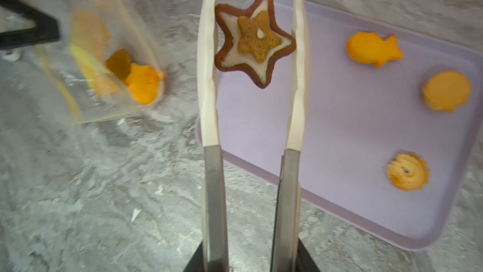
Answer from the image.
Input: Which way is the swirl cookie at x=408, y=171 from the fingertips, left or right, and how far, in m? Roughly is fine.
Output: right 0.18 m
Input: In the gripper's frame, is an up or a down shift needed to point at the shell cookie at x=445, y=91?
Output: up
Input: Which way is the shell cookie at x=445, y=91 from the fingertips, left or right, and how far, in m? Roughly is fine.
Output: right 0.21 m
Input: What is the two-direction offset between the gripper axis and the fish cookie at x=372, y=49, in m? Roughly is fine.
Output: right 0.14 m, up 0.08 m
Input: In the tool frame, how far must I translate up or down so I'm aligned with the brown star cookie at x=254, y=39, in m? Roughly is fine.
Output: up 0.09 m
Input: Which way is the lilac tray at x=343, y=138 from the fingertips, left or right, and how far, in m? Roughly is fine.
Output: right 0.11 m
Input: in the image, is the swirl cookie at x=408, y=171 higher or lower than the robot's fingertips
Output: higher
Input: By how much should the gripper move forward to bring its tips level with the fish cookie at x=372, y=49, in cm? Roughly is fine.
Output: 19 cm
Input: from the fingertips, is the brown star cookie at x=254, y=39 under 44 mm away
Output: no
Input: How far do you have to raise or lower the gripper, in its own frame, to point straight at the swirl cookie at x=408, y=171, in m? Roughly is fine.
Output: down 0.04 m
